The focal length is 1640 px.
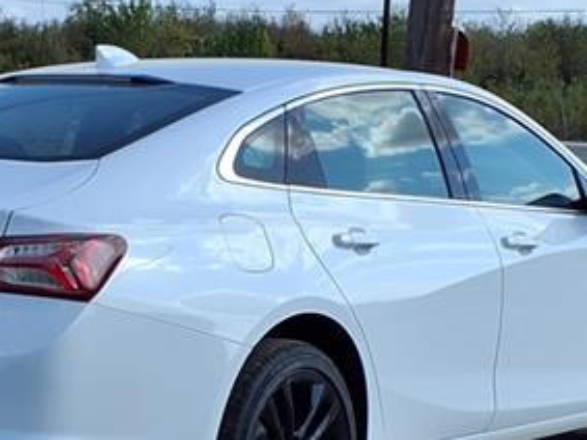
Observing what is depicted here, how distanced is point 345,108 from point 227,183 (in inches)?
34.9

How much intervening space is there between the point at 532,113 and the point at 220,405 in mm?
60115

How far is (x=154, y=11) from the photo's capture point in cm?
7210

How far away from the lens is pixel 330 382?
528 centimetres

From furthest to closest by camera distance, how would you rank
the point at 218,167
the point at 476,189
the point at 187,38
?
the point at 187,38, the point at 476,189, the point at 218,167

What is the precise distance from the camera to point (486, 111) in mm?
6648

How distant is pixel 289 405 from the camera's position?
514 centimetres

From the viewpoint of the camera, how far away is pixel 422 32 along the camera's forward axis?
12228 millimetres

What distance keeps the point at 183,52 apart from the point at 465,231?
201 ft

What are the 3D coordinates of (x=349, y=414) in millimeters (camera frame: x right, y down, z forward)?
(185, 637, 5371)

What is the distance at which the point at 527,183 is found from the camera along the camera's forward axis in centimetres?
665

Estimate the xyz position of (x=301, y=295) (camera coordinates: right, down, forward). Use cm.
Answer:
(3, 24, 513)

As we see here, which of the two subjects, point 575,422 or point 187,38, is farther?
point 187,38

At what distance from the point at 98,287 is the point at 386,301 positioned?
1351 millimetres

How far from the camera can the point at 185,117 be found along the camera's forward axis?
206 inches

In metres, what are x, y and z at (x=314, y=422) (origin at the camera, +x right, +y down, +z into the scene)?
(0.07, 0.65, 5.26)

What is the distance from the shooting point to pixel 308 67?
6026 millimetres

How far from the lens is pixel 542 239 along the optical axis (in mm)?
6461

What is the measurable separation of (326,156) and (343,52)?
65111 mm

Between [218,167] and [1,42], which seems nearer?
[218,167]

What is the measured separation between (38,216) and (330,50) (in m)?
66.9

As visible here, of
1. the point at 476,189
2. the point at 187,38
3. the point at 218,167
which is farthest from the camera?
the point at 187,38

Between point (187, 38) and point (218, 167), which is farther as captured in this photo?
point (187, 38)
